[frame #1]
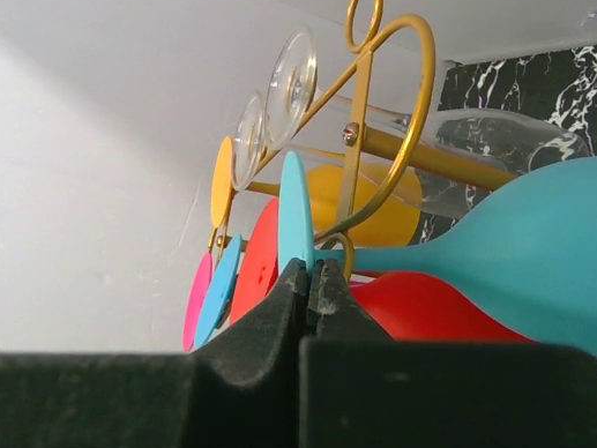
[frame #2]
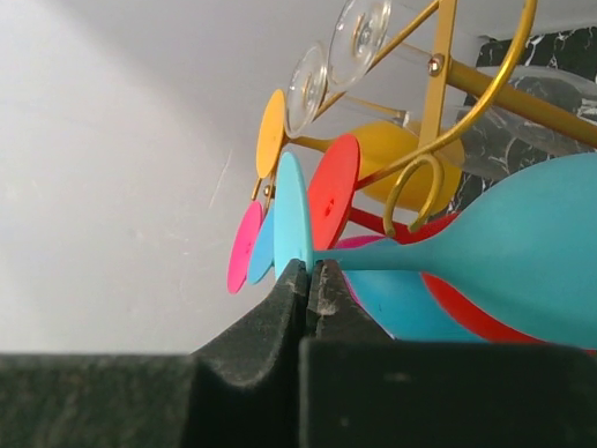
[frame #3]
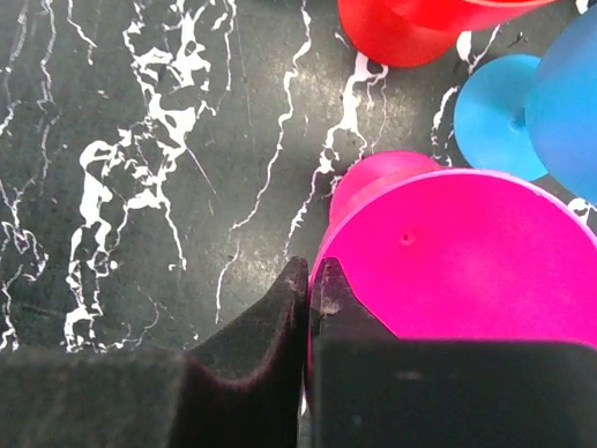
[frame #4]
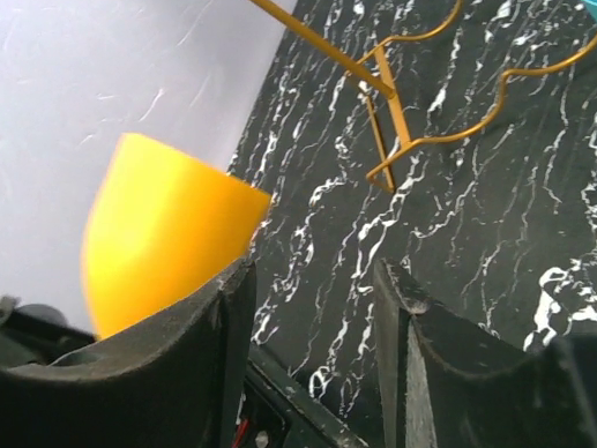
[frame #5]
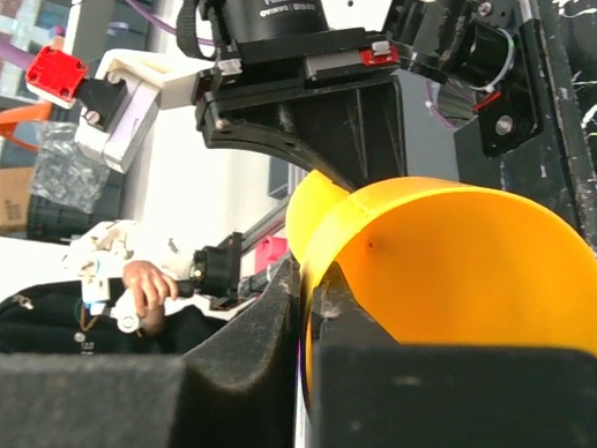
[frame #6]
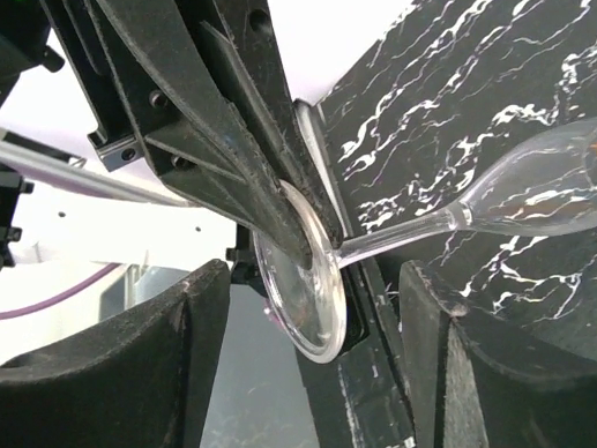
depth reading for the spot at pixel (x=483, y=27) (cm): 52.9
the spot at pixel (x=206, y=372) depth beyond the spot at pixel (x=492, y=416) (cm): 6.2
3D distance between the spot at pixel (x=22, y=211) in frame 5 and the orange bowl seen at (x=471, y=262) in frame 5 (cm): 229.4
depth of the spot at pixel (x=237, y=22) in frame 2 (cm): 67.4
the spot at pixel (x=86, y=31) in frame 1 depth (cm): 63.3
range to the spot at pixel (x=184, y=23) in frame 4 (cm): 76.6
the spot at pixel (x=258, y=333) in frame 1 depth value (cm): 8.9
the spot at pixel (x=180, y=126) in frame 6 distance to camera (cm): 19.0
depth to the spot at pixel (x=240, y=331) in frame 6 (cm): 72.0
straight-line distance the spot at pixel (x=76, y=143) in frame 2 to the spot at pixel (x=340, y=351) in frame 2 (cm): 69.9
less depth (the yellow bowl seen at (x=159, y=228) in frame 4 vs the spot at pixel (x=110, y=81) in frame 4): yellow bowl seen at (x=159, y=228) in frame 4
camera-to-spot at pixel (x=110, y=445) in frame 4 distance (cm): 5.7
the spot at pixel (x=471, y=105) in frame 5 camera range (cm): 53.7
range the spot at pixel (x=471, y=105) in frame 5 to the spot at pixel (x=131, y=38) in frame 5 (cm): 226.6
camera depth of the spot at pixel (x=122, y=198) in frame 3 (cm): 30.7
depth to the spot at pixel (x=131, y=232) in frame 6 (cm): 47.8
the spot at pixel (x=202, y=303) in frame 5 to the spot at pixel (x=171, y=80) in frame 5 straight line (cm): 92.7
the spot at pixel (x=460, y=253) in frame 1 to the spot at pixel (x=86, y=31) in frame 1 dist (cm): 61.6
